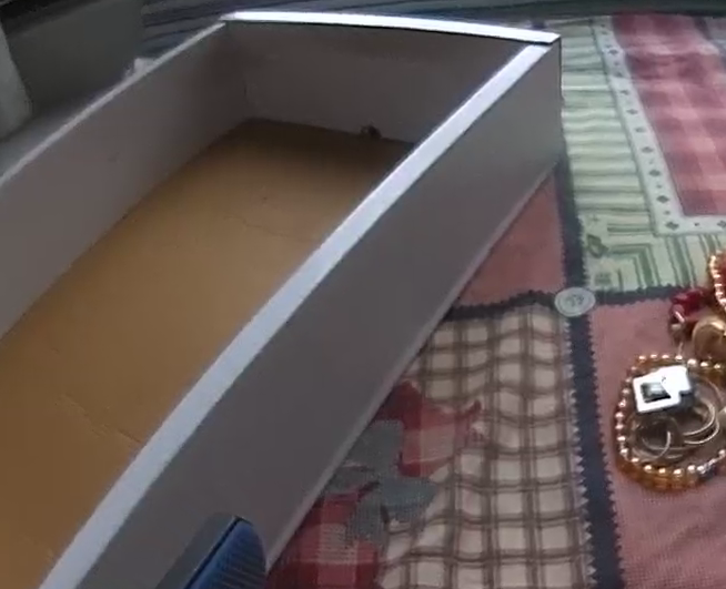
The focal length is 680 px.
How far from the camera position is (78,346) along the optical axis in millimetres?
445

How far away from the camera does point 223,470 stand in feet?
0.85

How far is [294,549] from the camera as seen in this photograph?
0.30m

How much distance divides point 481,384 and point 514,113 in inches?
6.55

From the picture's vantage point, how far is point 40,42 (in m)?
0.81

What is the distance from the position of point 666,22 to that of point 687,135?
216 mm

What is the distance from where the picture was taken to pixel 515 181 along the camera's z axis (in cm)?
42.9

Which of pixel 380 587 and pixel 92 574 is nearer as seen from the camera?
pixel 92 574

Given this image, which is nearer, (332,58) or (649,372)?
(649,372)

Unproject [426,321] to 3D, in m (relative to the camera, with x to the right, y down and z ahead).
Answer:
(0.035, 0.015, 0.377)

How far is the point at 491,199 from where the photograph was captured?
0.40 metres

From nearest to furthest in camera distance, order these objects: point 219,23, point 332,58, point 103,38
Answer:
point 332,58 → point 219,23 → point 103,38

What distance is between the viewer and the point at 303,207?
0.50 meters

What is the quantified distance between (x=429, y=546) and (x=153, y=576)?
0.12 meters

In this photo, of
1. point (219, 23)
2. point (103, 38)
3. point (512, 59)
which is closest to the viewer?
point (512, 59)

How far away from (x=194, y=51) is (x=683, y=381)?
0.47m

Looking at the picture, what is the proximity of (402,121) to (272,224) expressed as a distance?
13.1cm

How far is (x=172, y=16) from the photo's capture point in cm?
75.3

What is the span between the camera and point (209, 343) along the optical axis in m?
0.42

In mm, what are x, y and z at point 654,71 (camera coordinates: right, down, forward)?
(253, -207, 557)

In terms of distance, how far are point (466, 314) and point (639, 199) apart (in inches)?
6.10

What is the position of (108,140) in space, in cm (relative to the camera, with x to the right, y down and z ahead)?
(-20.9, -12.1, 51.5)

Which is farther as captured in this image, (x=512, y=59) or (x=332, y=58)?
(x=332, y=58)
